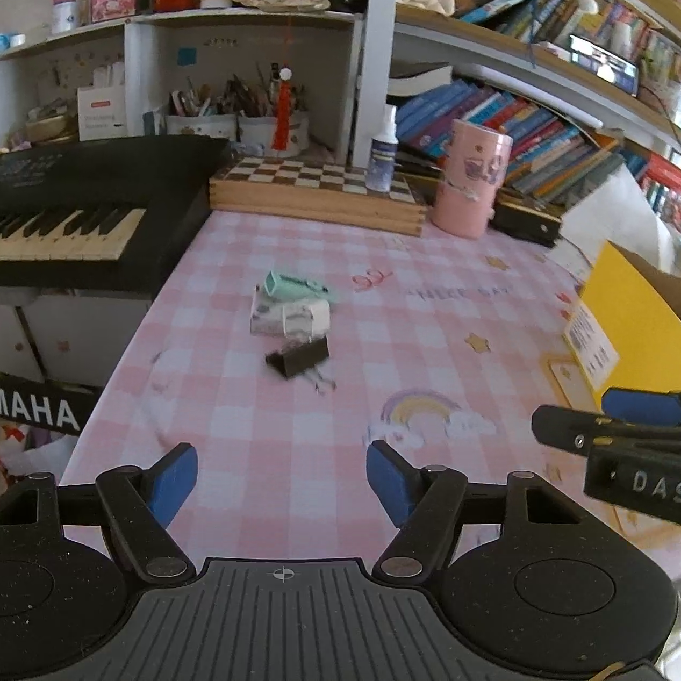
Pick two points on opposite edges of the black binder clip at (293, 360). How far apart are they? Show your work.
Real size ≈ 4.3 cm
Opposite edges: (272, 368), (328, 349)
Size in the image = √((328 − 272)² + (368 − 349)²) = 59 px
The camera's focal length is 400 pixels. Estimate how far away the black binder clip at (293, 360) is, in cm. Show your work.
Depth = focal length × real size / size in the image = 400 × 4.3 / 59 = 29.2 cm
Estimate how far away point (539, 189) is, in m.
0.619
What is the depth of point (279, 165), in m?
0.543
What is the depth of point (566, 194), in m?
0.607
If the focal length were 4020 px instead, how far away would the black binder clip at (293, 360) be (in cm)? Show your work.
Depth = focal length × real size / size in the image = 4020 × 4.3 / 59 = 293.0 cm
